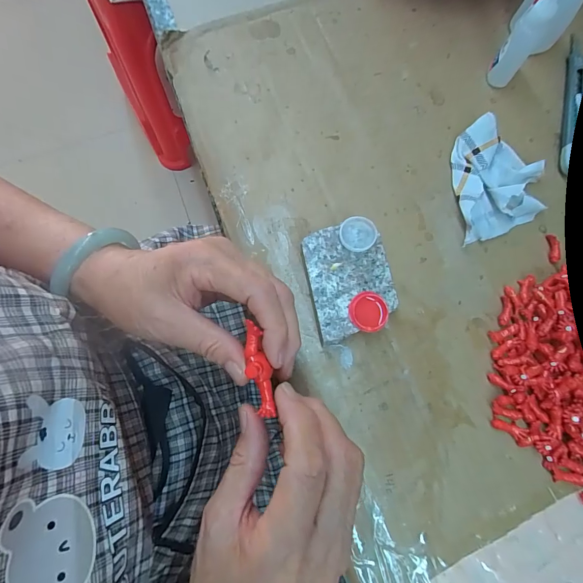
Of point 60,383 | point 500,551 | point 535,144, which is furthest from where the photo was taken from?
point 535,144

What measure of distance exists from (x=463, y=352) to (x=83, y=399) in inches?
10.04

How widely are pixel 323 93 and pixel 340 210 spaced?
0.357 ft

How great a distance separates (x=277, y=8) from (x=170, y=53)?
109 millimetres

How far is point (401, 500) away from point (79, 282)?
0.259 metres

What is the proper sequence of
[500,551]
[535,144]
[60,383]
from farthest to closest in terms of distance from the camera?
[535,144] → [500,551] → [60,383]

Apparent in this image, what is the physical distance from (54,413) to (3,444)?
0.032 meters

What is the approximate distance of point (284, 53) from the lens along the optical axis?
0.323m

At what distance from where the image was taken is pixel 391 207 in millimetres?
295

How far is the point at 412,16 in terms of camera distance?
338 millimetres

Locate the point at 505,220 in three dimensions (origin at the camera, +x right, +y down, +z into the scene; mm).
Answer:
(176, -58, 294)

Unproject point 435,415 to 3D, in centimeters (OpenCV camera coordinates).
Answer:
(10.6, 9.2, 26.3)

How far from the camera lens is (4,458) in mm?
141

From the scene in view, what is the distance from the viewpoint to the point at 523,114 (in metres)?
0.315

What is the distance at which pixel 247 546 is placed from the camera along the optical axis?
0.507 ft

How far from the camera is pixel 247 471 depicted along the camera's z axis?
181 millimetres

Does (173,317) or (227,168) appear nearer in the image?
(173,317)

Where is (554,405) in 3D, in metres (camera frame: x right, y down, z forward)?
(0.185, 0.080, 0.251)

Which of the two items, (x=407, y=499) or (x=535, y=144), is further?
(x=535, y=144)

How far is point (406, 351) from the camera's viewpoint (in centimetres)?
27.1

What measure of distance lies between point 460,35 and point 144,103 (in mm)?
857

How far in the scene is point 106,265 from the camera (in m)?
0.218

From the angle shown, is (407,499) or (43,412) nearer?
(43,412)
